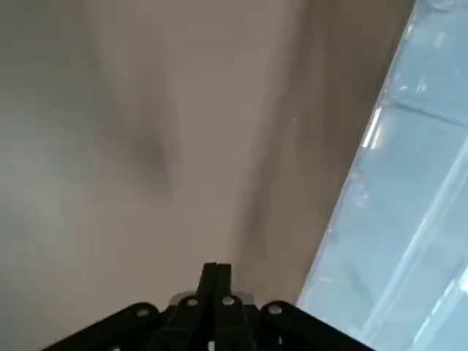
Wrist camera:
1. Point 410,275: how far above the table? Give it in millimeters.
21
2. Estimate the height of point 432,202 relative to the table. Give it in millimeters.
15
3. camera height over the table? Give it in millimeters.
205
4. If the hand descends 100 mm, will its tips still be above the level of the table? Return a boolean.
False.
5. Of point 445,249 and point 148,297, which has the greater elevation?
point 445,249
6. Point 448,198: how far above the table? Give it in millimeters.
17
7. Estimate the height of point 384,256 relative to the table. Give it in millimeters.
16
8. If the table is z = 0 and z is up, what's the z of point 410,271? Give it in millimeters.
21
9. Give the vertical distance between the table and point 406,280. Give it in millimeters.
21
